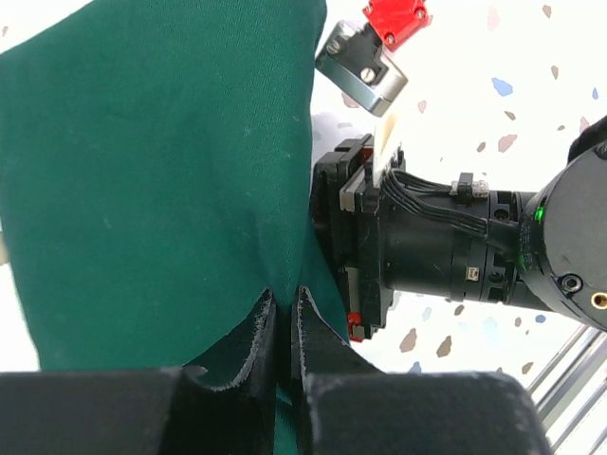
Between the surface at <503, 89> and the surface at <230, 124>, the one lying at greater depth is the surface at <503, 89>.
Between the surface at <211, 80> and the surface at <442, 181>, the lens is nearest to the surface at <211, 80>.
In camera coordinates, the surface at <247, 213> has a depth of 142 millimeters.
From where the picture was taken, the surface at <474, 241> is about 166 millimeters away.
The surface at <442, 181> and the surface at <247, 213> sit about 195 millimeters from each other.
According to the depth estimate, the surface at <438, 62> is 283 millimeters from the camera.
